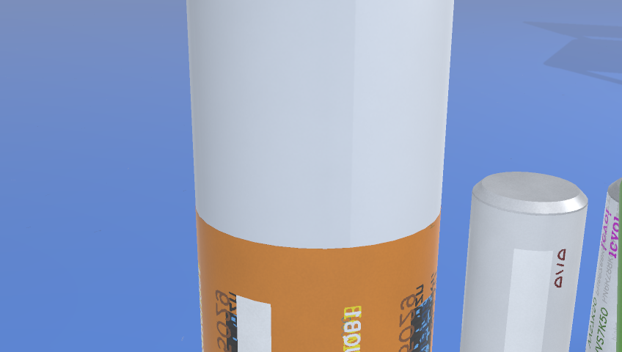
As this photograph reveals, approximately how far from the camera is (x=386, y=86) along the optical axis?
21.3 centimetres

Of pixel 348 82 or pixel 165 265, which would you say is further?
pixel 165 265

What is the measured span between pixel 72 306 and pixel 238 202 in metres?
0.330

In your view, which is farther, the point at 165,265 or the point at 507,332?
the point at 165,265

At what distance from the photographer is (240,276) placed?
9.26 inches

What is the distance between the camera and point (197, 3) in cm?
22.1

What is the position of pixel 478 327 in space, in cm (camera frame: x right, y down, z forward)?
(8.1, 7.4, 35.5)

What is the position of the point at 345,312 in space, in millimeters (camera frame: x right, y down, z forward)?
(11, 43, 231)

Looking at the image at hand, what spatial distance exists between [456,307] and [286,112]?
0.339 m

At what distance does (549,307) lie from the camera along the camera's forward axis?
0.339 m

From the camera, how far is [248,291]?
9.25 inches

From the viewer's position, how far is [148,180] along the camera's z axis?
0.780m

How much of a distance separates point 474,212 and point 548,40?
1674mm

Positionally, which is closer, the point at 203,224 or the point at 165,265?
the point at 203,224

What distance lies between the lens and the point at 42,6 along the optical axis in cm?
276.6

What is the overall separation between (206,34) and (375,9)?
0.052m

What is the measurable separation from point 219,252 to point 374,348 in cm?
6.0

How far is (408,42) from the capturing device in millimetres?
213

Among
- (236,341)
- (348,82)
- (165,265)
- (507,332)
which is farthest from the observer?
(165,265)

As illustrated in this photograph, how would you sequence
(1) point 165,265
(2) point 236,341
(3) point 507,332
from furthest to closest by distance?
(1) point 165,265, (3) point 507,332, (2) point 236,341

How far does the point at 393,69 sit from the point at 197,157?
0.073 m

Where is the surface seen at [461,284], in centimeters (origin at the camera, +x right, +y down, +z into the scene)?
(11.3, 8.1, 54.7)

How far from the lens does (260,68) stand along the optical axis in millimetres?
210
